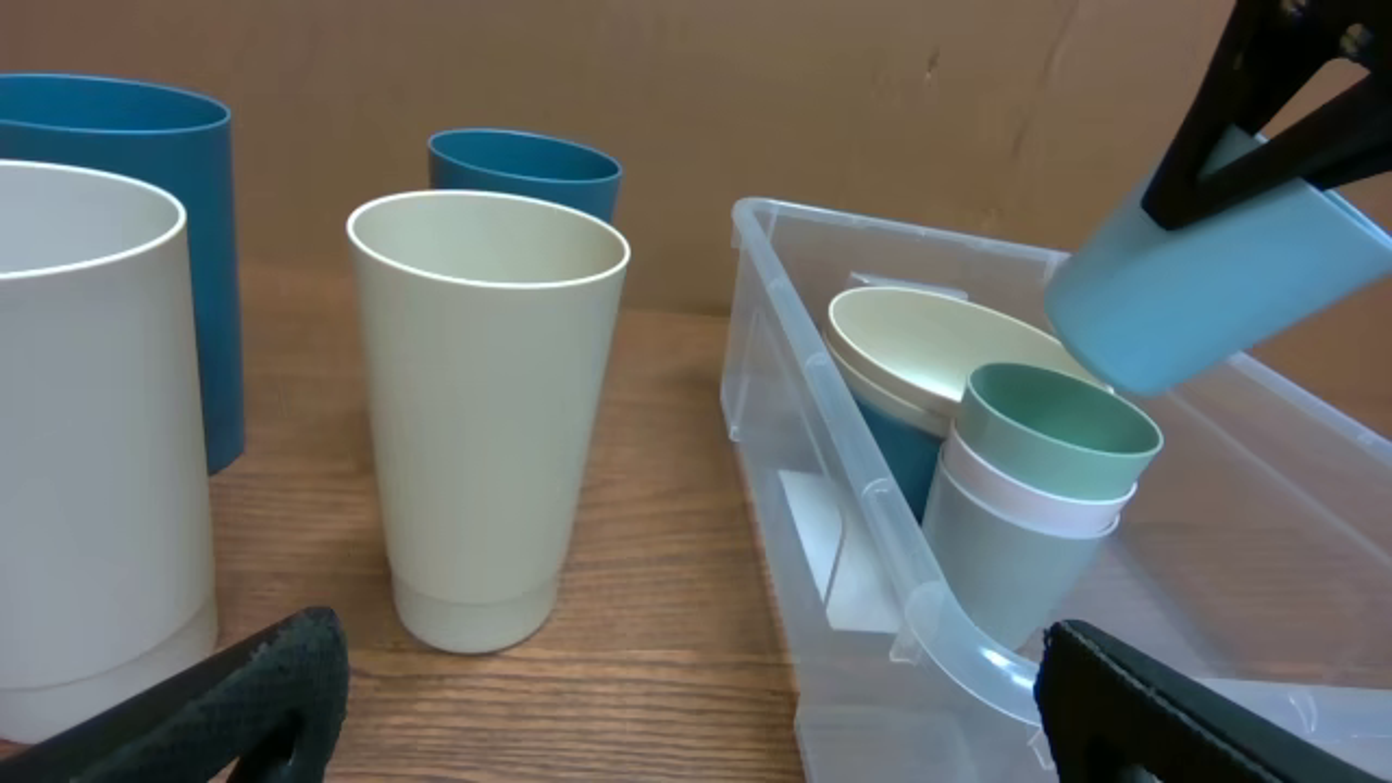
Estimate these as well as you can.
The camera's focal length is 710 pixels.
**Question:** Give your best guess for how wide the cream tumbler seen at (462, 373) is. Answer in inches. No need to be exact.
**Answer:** Best guess: 3 inches.

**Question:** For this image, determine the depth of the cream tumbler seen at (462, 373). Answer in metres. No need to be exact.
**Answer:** Roughly 0.21 metres from the viewpoint.

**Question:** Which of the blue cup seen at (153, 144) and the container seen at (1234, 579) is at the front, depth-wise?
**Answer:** It looks like the blue cup is nearer.

